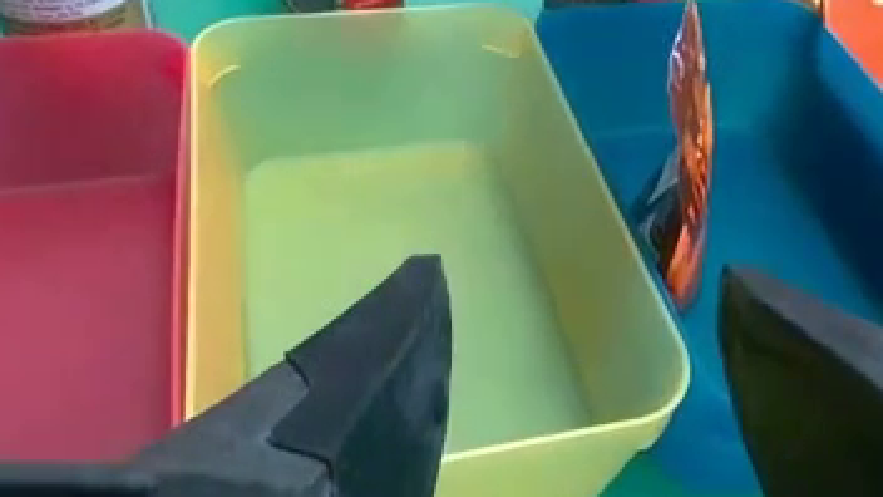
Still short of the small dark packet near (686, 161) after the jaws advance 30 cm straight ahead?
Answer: No
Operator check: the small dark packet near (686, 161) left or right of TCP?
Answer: Right
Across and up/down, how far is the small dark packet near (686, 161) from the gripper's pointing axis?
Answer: Right by 3.9 cm, then down by 2.8 cm
